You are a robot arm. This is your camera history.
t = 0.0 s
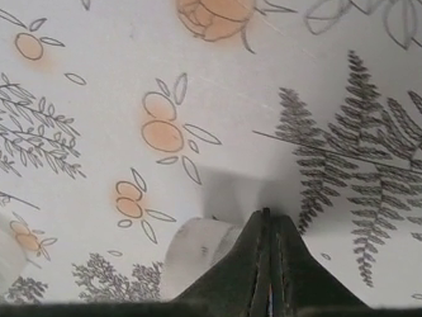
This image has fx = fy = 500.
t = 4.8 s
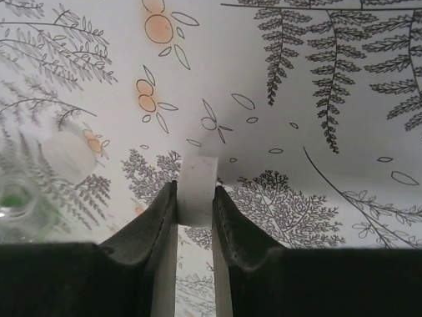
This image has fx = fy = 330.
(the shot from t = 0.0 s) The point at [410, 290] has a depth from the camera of 0.145 m.
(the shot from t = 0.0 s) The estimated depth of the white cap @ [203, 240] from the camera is 0.145 m.
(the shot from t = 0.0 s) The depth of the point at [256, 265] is 0.099 m.
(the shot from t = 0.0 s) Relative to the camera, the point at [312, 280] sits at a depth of 0.090 m.
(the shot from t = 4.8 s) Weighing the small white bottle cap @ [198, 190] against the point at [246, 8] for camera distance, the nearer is the point at [246, 8].
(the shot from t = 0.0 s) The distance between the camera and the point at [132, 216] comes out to 0.173 m.
